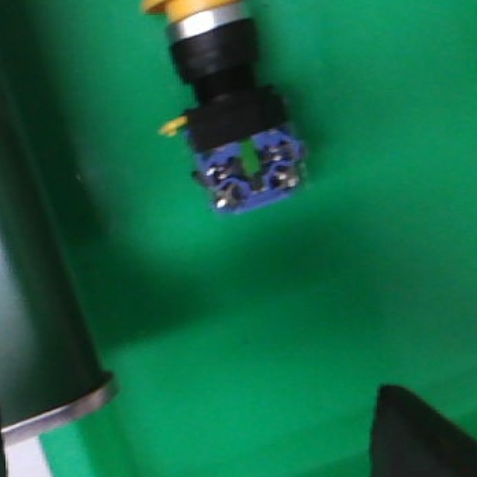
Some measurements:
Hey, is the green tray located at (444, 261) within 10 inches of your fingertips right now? Yes
